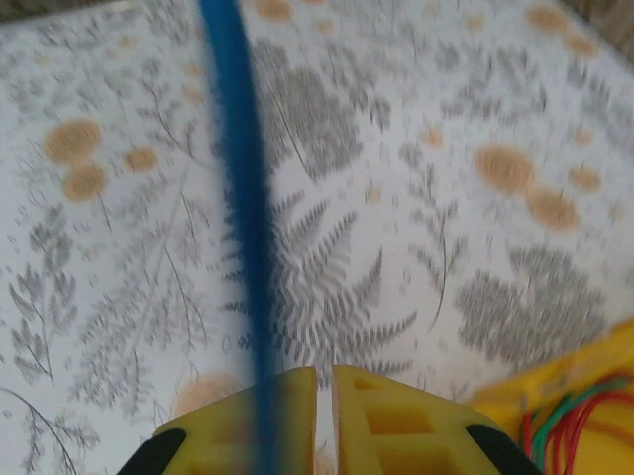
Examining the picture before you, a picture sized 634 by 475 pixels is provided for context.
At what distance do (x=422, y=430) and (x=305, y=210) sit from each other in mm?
193

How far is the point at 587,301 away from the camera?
22.4 centimetres

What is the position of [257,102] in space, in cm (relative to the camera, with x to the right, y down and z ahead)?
(-4.8, -10.2, 29.3)

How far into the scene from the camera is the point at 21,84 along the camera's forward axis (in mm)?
300

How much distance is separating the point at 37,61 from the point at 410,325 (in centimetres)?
35.3

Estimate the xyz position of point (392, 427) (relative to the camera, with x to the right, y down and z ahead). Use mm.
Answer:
(14, 36, 73)

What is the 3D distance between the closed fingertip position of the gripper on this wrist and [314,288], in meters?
0.133

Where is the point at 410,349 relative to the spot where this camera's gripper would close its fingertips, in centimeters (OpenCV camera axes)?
(4.8, 2.6, 11.7)

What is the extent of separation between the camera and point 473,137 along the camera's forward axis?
11.00 inches

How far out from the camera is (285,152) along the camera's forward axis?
10.66 inches

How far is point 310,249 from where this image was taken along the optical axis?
237 millimetres

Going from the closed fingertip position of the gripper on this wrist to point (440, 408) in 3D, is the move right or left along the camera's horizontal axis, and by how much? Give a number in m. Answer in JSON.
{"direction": "right", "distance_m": 0.020}

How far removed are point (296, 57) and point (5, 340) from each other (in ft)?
0.908

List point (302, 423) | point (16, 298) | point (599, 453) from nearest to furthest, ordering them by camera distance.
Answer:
point (302, 423)
point (599, 453)
point (16, 298)

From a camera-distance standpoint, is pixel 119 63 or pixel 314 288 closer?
pixel 314 288

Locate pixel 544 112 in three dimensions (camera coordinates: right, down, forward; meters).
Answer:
(0.171, -0.095, 0.291)

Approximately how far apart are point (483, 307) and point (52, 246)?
26.2 centimetres

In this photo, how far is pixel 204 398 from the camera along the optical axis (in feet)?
0.651

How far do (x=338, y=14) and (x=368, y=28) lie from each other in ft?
0.104

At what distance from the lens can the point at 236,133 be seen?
0.915 ft

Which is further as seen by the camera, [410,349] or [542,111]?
[542,111]

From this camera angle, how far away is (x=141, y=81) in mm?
302

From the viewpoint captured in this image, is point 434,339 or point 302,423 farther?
point 434,339

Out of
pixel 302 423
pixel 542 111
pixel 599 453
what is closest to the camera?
pixel 302 423

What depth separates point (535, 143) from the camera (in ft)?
0.909

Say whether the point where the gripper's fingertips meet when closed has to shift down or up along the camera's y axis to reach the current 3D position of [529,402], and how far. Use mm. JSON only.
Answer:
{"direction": "down", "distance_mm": 20}

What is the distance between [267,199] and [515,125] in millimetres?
191
